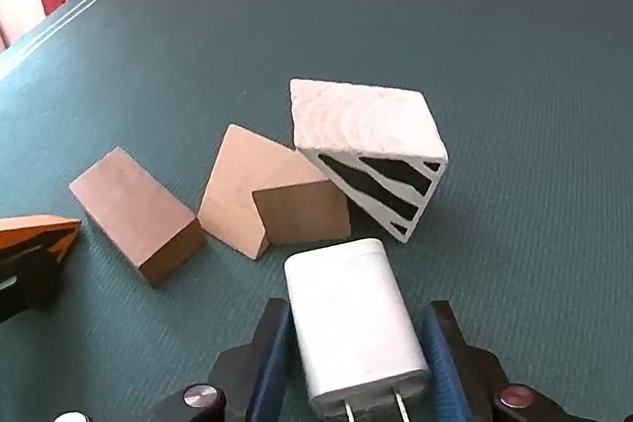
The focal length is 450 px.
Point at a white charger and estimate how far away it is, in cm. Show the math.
Location: (360, 349)
Opposite edges: (301, 361), (416, 336)
Size in the image = √((416 - 301)² + (361 - 336)²) = 118 px
Real size ≈ 2.9 cm
Depth = focal length · real size / size in the image = 450 · 2.9 / 118 = 11.1 cm
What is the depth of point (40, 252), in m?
0.126
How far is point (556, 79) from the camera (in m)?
0.211
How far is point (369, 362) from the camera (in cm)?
10.1
